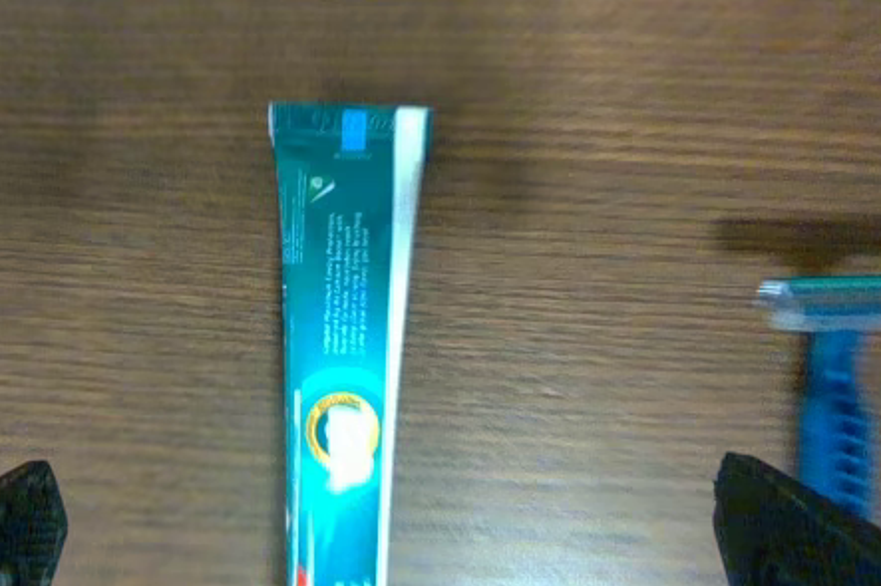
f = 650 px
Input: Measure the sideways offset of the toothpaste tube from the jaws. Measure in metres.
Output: left by 0.005
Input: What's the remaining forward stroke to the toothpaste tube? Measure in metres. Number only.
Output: 0.065
